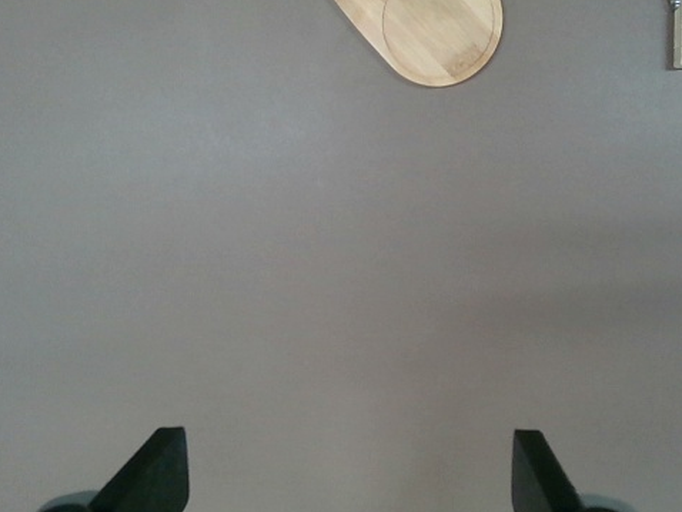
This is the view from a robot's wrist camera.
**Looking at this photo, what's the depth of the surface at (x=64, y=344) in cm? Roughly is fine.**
70

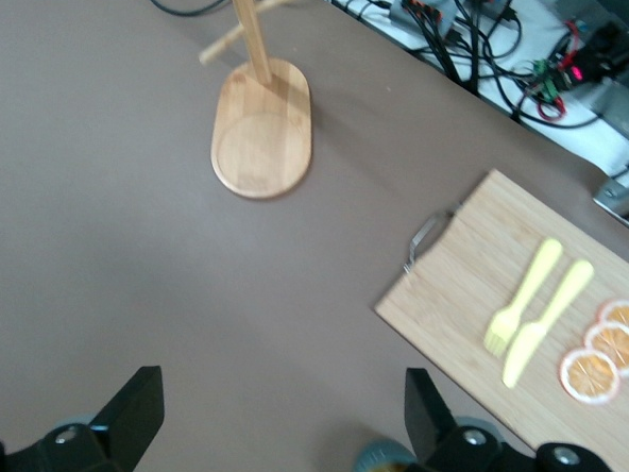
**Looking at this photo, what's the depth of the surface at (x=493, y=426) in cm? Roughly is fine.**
45

